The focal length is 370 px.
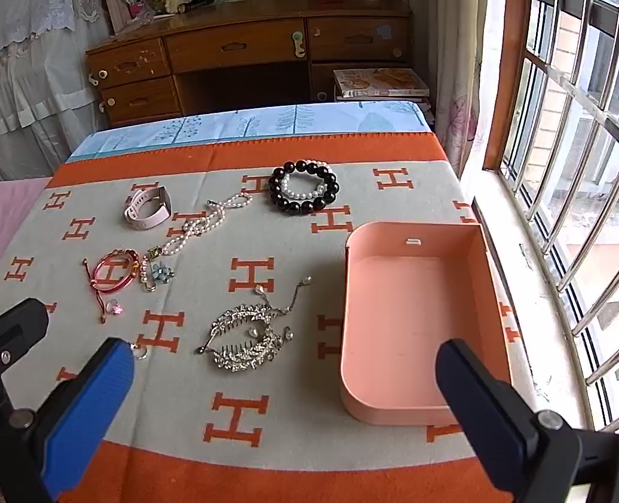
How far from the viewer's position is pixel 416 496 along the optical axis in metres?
0.215

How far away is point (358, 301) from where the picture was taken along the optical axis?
33.2cm

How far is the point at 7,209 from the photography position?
2.309ft

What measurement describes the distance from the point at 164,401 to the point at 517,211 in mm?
977

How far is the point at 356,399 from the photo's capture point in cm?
22.9

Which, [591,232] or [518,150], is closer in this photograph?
[591,232]

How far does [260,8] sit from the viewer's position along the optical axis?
1.110 metres

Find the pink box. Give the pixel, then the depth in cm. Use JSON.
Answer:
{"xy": [409, 332], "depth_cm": 30.8}

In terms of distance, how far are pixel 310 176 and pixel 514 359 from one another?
329 millimetres

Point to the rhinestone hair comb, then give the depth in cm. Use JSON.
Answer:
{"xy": [251, 339], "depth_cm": 31.7}

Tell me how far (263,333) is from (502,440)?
0.268 m

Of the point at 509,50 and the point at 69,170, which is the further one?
the point at 509,50

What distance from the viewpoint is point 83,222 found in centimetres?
44.8

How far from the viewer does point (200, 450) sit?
0.816ft

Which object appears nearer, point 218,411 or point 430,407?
point 430,407

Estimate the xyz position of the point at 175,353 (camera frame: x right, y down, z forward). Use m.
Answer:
(-0.121, 0.095, 0.309)

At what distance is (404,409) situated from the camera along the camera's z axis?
223 mm

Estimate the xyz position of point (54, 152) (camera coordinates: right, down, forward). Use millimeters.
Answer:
(-1098, -420, 1253)

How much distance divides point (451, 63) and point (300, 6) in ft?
2.127
